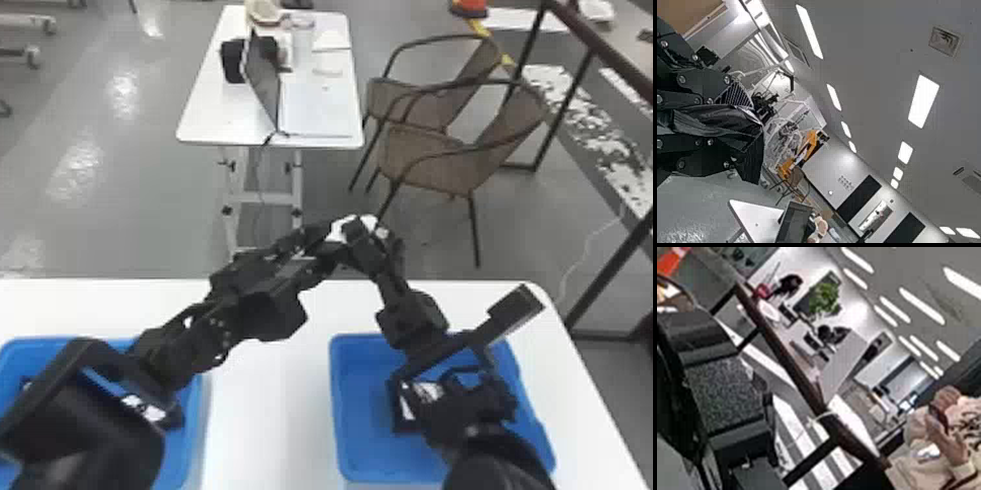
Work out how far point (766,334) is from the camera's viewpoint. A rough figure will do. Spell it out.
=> one hundred seventy-three centimetres
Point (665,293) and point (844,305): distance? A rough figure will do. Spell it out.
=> three hundred sixty-six centimetres
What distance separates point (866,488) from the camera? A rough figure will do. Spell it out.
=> one hundred seventy-six centimetres
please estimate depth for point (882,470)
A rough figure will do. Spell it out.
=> one hundred fifty-two centimetres
